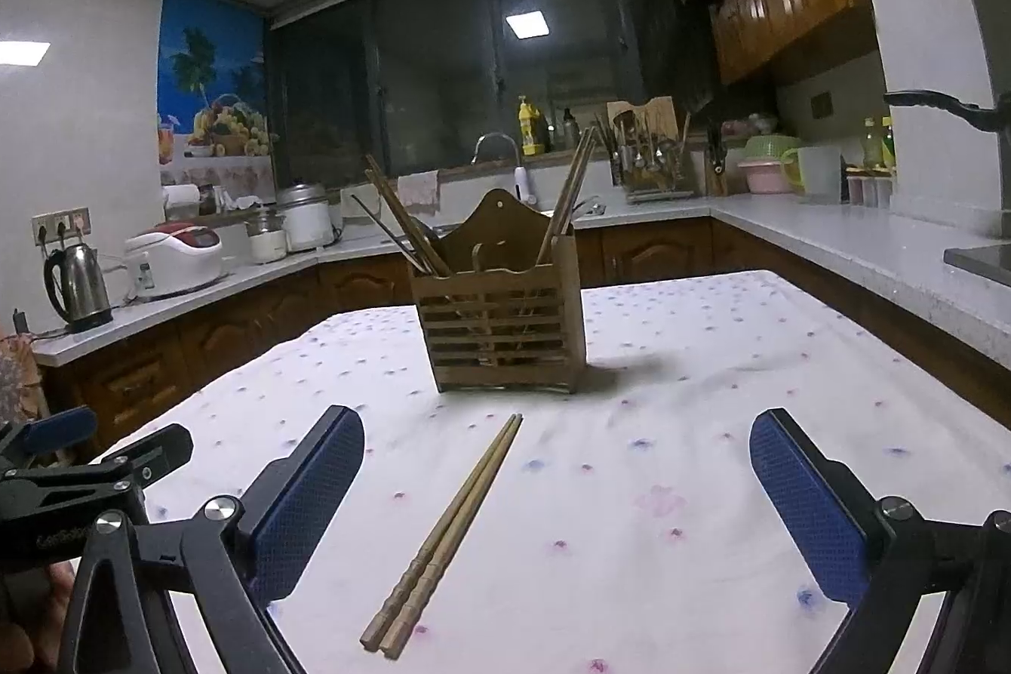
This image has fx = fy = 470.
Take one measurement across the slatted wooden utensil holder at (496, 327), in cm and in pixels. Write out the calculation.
Real size ≈ 18.8 cm
Edge pixels: (487, 194), (504, 386)
Apparent size = √((504 − 487)² + (386 − 194)²) = 193 px
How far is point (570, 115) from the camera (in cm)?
195.8
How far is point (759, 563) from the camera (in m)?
0.175
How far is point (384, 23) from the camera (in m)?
2.093
